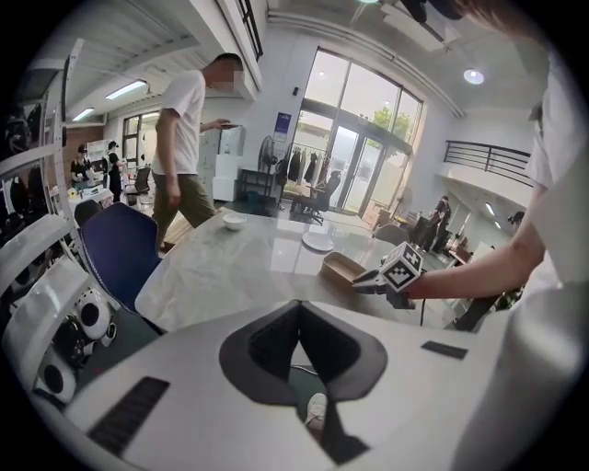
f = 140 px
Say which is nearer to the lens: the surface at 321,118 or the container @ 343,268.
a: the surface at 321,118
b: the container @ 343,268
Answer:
b
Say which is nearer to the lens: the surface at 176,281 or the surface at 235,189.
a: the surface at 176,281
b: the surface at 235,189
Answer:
a
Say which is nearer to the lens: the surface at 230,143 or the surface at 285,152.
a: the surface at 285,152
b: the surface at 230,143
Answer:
b
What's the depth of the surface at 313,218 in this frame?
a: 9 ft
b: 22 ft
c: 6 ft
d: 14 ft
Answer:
a
